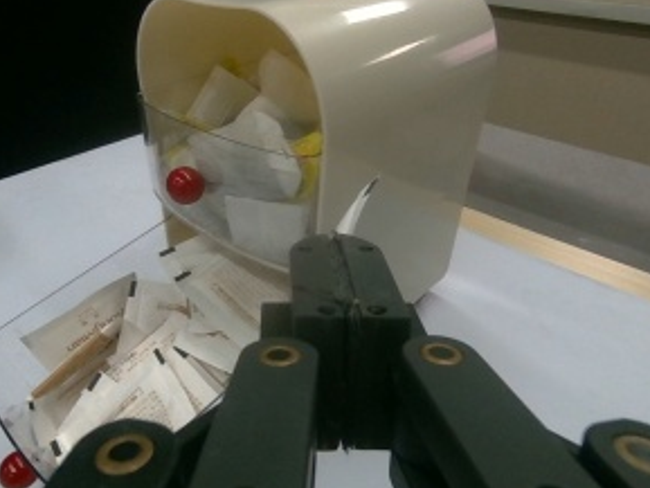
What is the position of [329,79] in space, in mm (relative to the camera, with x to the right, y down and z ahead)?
(1, -60, 177)

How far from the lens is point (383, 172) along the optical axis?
0.741ft

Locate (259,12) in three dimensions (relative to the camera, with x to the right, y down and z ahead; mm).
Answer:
(-24, -84, 174)

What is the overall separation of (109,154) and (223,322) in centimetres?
39.6

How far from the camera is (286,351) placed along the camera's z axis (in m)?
0.073

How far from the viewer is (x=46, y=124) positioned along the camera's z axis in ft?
2.311

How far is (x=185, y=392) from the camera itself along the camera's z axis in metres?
0.221

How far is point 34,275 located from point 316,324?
1.201 feet

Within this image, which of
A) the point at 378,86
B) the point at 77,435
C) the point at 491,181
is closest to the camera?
the point at 378,86

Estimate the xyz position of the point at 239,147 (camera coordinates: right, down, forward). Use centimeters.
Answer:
(-3.5, -3.9, 19.5)

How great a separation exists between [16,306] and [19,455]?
16.2cm

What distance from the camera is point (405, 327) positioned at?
82 mm

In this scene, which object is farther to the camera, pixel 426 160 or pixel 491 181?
pixel 491 181

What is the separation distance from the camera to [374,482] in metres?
0.252

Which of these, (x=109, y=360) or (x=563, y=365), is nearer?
(x=109, y=360)

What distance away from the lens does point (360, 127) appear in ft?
0.643

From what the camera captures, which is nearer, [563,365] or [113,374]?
[113,374]

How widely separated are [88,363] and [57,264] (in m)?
0.173

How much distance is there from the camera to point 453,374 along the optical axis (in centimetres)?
6.8

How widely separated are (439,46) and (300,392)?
209mm

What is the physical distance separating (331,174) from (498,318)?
0.725 ft

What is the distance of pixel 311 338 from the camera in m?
0.082

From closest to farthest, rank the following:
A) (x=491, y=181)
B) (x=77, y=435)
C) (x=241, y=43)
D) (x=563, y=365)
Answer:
(x=77, y=435), (x=241, y=43), (x=563, y=365), (x=491, y=181)
